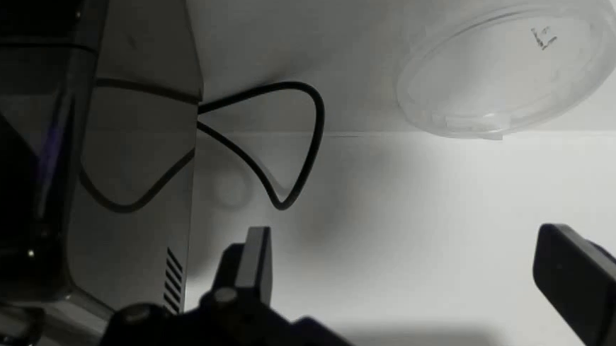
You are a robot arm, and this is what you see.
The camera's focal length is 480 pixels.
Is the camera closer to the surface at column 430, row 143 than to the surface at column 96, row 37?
No
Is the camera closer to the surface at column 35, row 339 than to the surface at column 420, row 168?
Yes
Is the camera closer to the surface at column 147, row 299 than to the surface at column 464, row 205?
Yes
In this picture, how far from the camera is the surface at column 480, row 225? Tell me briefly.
Maybe 19.1 inches.
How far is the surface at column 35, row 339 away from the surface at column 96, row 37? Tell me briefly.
4.0 inches
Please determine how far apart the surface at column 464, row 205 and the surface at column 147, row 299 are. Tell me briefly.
14.2 inches
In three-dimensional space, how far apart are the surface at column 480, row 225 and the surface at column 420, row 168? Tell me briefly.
Close to 3.2 inches.
